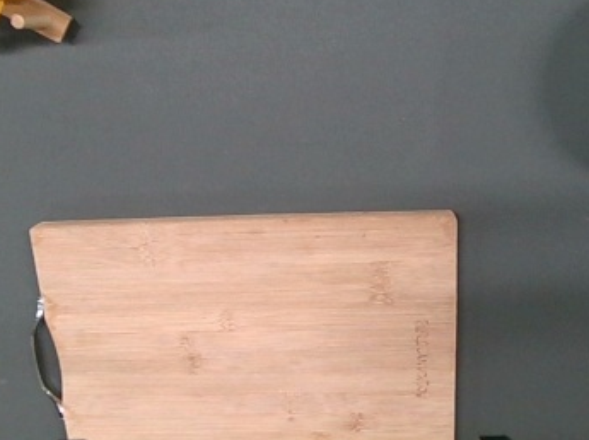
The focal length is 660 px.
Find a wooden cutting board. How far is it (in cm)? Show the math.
Location: (251, 350)
Edges: (58, 353), (454, 347)
Size in the image = √((454 - 58)² + (353 - 347)²) = 396 px
True size ≈ 32.5 cm
Distance = focal length × true size / size in the image = 660 × 32.5 / 396 = 54.2 cm
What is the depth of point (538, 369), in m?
0.54
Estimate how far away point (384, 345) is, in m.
0.53
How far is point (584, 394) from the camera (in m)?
0.55
